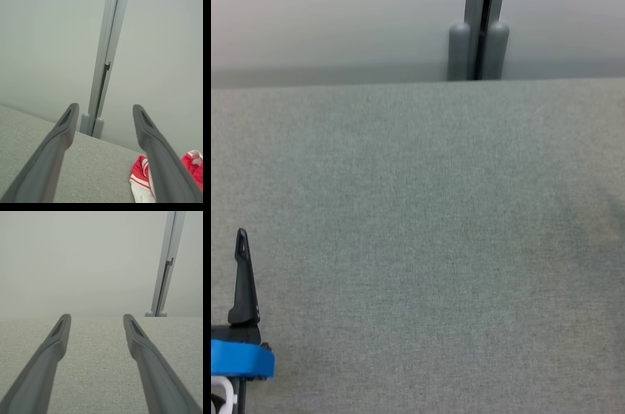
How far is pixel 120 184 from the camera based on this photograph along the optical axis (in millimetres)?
262

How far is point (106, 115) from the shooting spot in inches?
24.67

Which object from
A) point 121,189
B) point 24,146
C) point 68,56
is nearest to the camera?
point 121,189

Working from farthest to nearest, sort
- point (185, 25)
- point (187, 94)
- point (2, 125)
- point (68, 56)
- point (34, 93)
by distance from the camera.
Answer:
1. point (34, 93)
2. point (68, 56)
3. point (187, 94)
4. point (185, 25)
5. point (2, 125)

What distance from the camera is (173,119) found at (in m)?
0.537

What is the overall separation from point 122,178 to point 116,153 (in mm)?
68

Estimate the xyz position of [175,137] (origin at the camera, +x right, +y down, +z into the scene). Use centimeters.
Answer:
(31.2, 15.3, 56.9)

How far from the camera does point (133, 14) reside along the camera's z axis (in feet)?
1.399

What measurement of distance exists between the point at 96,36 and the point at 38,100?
1.412 feet

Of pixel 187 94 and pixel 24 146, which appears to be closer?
pixel 24 146

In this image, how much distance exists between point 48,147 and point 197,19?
512 mm

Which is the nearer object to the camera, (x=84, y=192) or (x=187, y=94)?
(x=84, y=192)

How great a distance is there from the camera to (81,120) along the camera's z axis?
66.6 cm

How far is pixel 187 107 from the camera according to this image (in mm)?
499

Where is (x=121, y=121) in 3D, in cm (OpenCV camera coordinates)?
(9.0, 8.8, 61.6)

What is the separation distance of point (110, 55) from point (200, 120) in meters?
0.424

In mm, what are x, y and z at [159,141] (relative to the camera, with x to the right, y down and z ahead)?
(32, 21, 73)

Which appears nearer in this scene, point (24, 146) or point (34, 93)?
point (24, 146)

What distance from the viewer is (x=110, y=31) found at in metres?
0.478

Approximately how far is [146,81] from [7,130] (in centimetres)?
45.1

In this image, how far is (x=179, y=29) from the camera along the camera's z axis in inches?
15.94

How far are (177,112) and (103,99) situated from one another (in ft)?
0.992

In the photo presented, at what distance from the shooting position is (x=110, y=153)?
1.093ft
